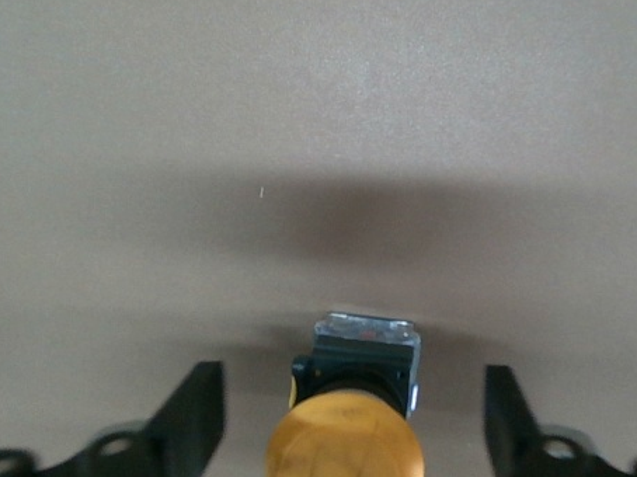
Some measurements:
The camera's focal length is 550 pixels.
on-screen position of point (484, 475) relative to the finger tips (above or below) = below
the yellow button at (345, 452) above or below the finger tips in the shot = below
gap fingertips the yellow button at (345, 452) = 37 mm
